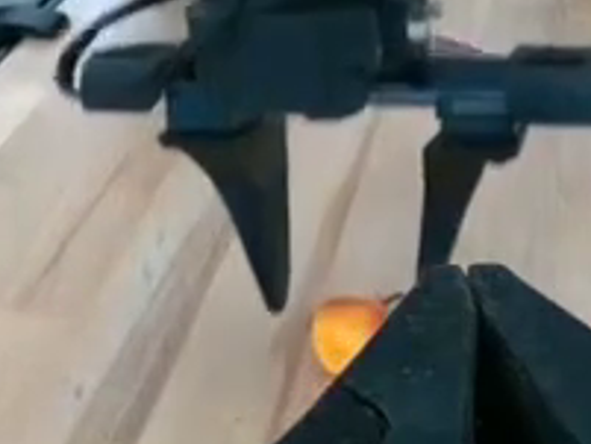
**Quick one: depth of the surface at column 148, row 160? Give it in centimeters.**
48.2

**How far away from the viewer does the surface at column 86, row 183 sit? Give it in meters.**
0.470

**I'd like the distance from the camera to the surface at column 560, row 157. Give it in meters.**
0.465

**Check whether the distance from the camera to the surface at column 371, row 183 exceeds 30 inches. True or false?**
False.

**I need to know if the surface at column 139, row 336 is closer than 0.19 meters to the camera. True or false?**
False.

